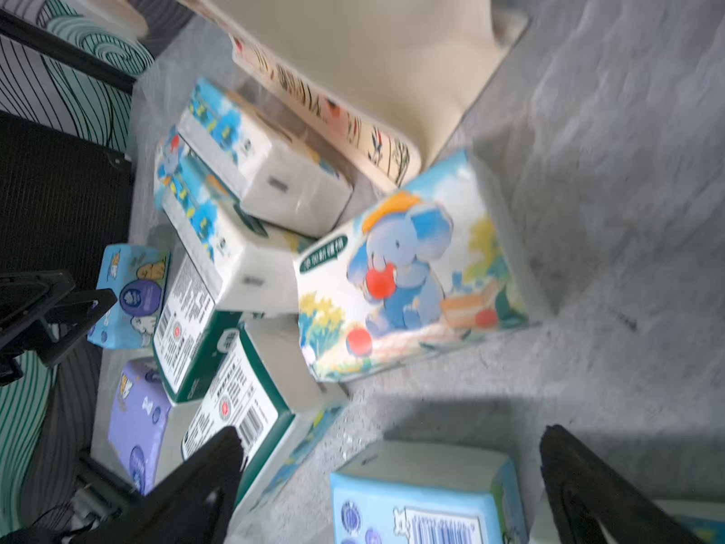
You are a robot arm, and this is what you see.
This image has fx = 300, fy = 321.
(1) Work out which of the spot at pixel (485, 46) and the spot at pixel (88, 132) is closer to the camera.
Solution: The spot at pixel (485, 46).
(2) Work out how far the spot at pixel (55, 219) is from the camera's viewpoint. I need it in inches.
Solution: 20.6 in.
(3) the depth at the spot at pixel (455, 432) in inches?
Solution: 7.7 in.
(4) Roughly how far is the spot at pixel (559, 316) from the spot at pixel (55, 219) in the actual scene in inches?
Solution: 27.7 in.
(5) Which has more distance from the camera: the spot at pixel (559, 316) or the spot at pixel (141, 323)?
Solution: The spot at pixel (141, 323).
(6) Let me know the depth of the spot at pixel (48, 66). I need it in inches.
Solution: 25.1 in.
